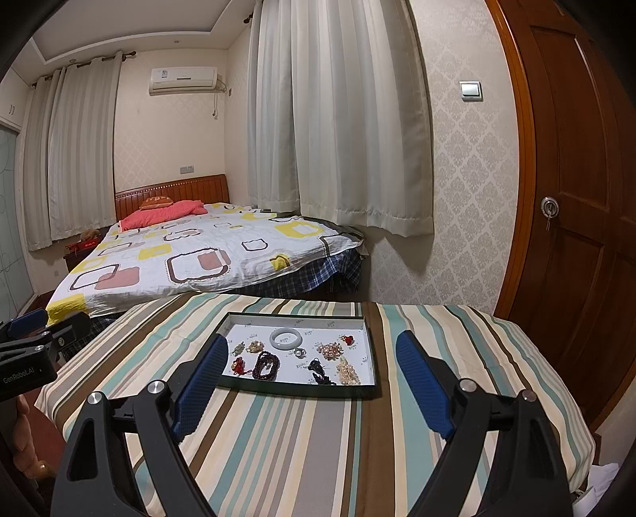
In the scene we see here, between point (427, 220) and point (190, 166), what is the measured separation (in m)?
2.69

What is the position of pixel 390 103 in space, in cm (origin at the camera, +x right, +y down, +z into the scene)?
(31.0, -65.5, 73.9)

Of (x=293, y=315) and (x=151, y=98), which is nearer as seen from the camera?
(x=293, y=315)

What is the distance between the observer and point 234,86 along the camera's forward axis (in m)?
2.09

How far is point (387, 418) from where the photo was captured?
0.32 metres

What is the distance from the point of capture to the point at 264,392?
0.38 metres

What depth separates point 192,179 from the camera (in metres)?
2.49

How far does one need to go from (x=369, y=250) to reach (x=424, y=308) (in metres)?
0.61

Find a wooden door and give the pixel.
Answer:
(576, 239)

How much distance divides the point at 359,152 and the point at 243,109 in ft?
5.89

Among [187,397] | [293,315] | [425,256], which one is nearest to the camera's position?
[187,397]

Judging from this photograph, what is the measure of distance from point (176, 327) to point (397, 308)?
2.005 feet

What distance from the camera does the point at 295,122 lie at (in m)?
1.23

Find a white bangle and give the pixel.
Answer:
(285,338)

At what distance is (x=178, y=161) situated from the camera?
7.707ft

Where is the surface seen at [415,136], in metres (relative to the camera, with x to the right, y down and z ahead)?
(0.401, -0.522, 0.763)

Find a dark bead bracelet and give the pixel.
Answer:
(266,364)

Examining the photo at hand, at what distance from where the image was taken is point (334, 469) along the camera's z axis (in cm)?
24.5

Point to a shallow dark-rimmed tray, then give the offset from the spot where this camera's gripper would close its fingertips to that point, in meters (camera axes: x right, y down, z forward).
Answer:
(298, 389), offset (-0.020, 0.151, 0.231)

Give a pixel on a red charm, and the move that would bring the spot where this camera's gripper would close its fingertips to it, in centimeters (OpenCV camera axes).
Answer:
[239, 365], offset (-14.0, 14.4, 30.7)

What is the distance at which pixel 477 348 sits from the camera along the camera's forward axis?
43.8 centimetres
